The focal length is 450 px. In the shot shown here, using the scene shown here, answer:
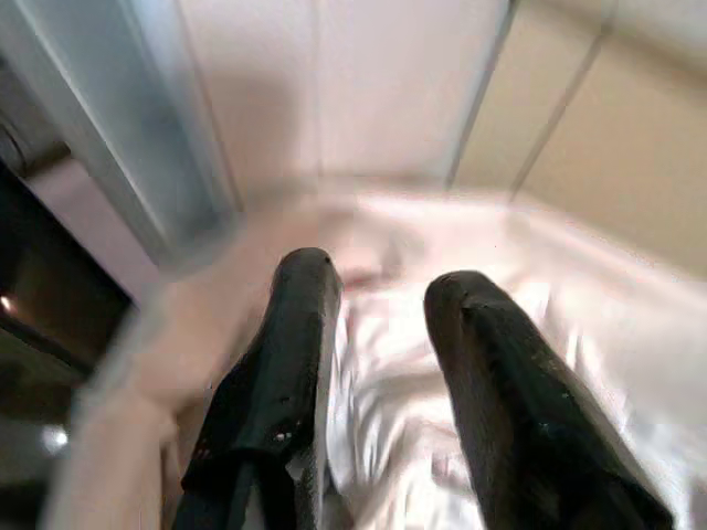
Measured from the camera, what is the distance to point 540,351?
0.068 meters

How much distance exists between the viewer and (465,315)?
78 mm

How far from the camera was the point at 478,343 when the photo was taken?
7.1cm

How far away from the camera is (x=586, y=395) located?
0.206 feet

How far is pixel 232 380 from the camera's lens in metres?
0.065

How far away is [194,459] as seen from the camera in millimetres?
63

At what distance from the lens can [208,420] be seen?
6.3 centimetres

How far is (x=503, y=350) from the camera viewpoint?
68 mm

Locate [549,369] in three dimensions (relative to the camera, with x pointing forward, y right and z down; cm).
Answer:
(6.5, 2.9, 1.6)

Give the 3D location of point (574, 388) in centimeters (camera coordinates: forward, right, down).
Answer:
(6.3, 3.1, 1.8)

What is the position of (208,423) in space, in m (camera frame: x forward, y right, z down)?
(0.063, -0.020, 0.023)

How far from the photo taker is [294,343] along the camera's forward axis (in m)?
0.068
